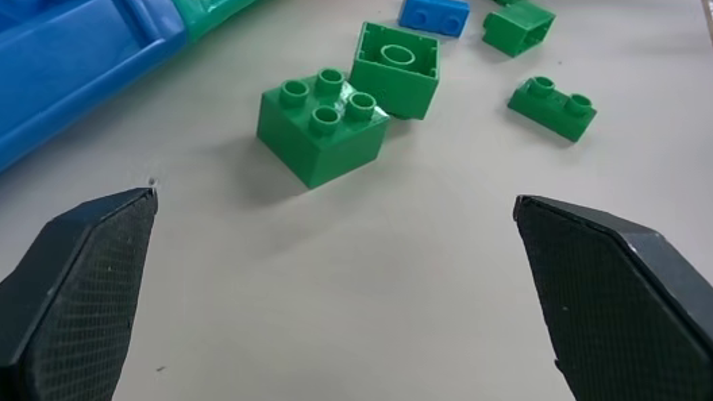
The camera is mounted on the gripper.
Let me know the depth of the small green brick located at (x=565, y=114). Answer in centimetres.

21.8cm.

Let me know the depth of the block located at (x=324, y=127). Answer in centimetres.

16.9cm.

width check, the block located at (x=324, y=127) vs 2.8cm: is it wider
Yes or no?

Yes.

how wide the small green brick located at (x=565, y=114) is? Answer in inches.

About 0.6in, judging by the image.

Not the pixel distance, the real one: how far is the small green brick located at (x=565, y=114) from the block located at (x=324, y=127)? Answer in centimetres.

About 11.4cm.

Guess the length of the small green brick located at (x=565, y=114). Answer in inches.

It measures roughly 1.2in.

